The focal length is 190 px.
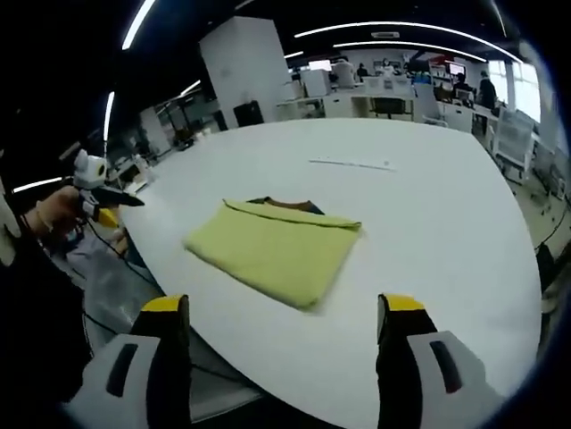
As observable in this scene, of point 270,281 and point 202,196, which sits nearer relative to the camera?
point 270,281

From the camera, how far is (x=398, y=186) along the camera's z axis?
15.89 inches

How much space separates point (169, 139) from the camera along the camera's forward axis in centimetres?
470.5

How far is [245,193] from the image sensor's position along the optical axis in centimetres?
55.8

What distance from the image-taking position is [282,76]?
2.80m

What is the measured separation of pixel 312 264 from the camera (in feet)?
1.01

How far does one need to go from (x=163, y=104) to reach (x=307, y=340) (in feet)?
20.63

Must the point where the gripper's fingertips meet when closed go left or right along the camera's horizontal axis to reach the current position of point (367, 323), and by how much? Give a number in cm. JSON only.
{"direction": "right", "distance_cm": 10.3}

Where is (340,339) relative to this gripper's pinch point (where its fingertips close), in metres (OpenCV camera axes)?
(0.065, 0.108, 0.073)

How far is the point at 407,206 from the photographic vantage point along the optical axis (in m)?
0.35

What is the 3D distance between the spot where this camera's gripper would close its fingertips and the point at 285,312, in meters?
0.15

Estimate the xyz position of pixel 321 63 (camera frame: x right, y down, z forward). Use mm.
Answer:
(1044, -4017, 3794)

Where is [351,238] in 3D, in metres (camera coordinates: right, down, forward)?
(0.125, 0.043, 0.324)

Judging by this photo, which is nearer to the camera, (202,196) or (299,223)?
(299,223)

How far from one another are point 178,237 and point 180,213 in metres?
0.14

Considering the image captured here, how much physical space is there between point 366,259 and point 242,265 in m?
0.22

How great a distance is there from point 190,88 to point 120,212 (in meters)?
4.98

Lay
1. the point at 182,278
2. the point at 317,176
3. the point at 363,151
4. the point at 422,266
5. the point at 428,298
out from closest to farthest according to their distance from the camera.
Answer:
1. the point at 428,298
2. the point at 422,266
3. the point at 182,278
4. the point at 317,176
5. the point at 363,151

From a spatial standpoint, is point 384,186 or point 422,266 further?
point 384,186

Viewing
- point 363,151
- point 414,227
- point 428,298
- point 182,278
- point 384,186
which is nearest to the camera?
point 428,298

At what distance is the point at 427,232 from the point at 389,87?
2329mm

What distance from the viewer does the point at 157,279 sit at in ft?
1.20

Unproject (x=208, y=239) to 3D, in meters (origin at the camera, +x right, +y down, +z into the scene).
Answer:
(-0.178, 0.061, 0.428)

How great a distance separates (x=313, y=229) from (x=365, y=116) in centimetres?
280.1

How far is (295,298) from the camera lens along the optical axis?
268mm

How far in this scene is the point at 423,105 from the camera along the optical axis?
52.56 inches

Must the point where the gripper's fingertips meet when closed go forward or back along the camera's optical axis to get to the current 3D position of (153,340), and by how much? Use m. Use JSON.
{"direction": "back", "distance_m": 0.073}
